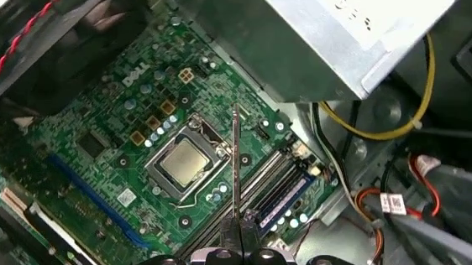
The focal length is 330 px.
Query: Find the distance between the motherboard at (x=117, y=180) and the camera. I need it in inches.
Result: Estimated at 11.3 in.
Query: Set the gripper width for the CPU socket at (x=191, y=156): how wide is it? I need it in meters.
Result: Best guess: 0.047 m.
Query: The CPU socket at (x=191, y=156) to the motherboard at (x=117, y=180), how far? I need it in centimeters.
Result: ~6.8 cm
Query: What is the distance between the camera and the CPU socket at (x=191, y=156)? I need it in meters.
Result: The depth is 0.288 m.
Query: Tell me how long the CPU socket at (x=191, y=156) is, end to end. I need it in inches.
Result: I make the CPU socket at (x=191, y=156) about 2.6 in.
